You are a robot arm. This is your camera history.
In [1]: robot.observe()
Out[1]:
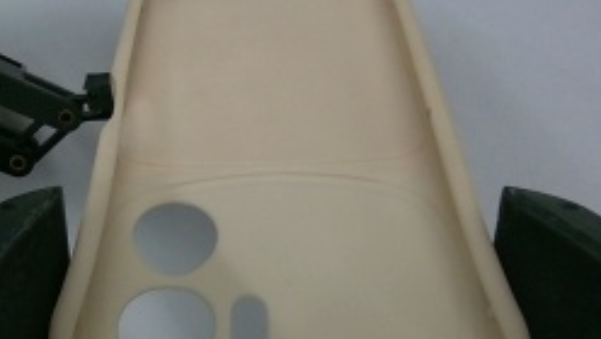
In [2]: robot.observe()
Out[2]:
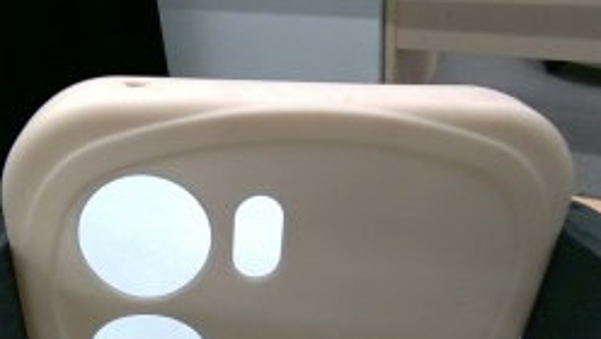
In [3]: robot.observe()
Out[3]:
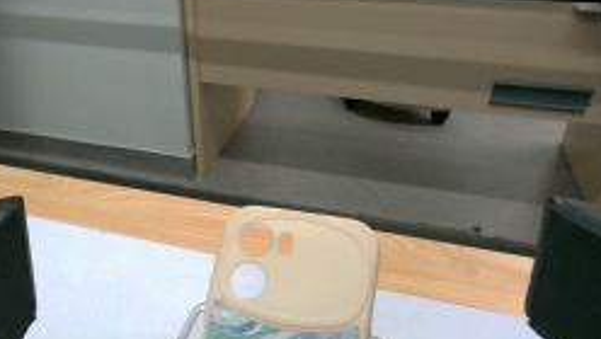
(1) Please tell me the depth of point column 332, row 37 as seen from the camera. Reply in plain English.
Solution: From the viewpoint of this photo, point column 332, row 37 is 139.0 cm away.
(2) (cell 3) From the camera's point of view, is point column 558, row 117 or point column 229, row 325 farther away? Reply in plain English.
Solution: Between point column 229, row 325 and point column 558, row 117, the greater distance from the camera belongs to point column 558, row 117.
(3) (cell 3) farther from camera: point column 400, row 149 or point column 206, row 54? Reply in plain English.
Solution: Out of point column 400, row 149 and point column 206, row 54, the one further from the camera is point column 400, row 149.
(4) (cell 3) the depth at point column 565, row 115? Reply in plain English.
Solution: In camera coordinates, point column 565, row 115 has a depth of 136.1 cm.
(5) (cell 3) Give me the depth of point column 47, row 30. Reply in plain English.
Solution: Along the camera's viewing axis, point column 47, row 30 is 152.4 cm out.
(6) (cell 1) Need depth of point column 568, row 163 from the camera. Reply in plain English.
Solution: Point column 568, row 163 is at a depth of 22.5 cm.
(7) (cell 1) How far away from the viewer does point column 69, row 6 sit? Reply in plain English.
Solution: Looking through the camera, point column 69, row 6 is about 27.3 cm away.
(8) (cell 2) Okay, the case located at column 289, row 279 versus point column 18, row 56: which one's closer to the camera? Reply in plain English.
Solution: Between the case located at column 289, row 279 and point column 18, row 56, the lens is nearest to the case located at column 289, row 279.
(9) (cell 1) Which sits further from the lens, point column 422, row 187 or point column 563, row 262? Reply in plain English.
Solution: In terms of distance to the camera, between point column 563, row 262 and point column 422, row 187 the larger belongs to point column 422, row 187.
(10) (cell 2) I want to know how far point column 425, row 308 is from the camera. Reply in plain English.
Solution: By my estimate, point column 425, row 308 is 8.4 cm from the camera.
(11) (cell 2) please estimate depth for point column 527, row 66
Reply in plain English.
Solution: Point column 527, row 66 has a depth from the camera of 209.2 cm.
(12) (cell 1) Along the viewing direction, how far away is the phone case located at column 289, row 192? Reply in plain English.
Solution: The phone case located at column 289, row 192 has a depth from the camera of 10.4 cm.
